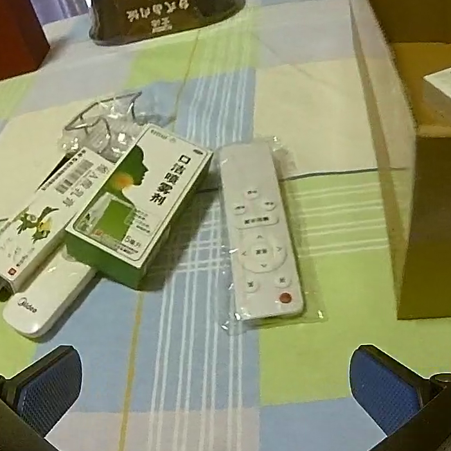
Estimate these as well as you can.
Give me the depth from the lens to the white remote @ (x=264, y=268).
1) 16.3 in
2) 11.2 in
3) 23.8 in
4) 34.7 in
2) 11.2 in

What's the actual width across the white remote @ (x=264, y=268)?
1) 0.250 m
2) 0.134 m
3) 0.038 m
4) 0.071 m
3) 0.038 m

